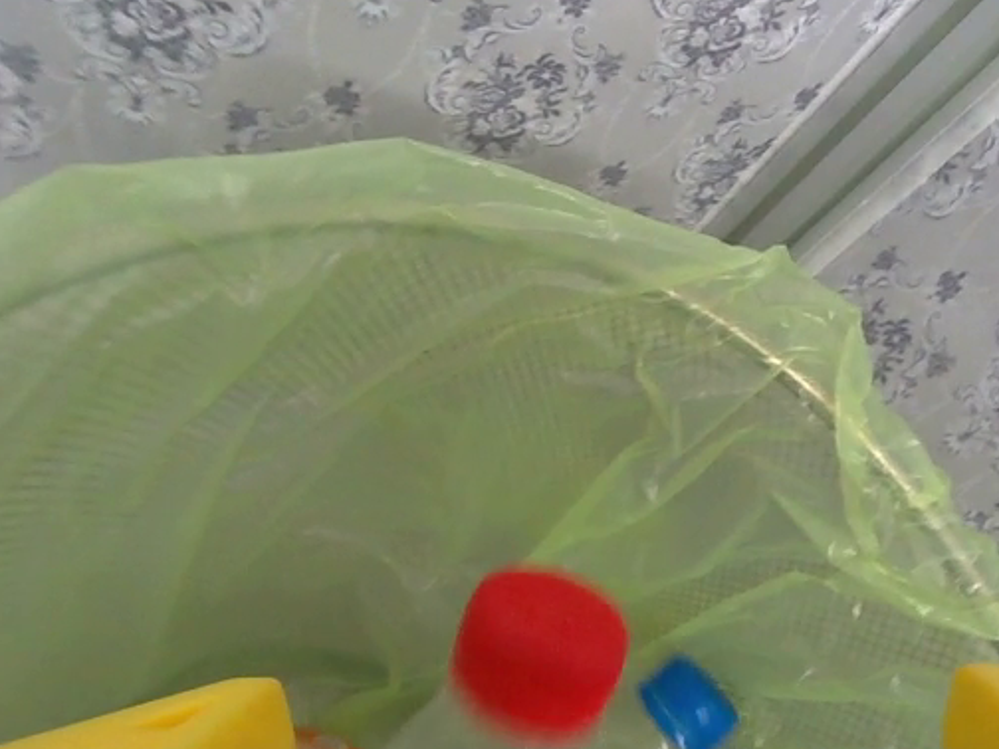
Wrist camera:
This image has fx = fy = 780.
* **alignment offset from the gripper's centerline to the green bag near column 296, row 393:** Left 0.07m and up 0.00m
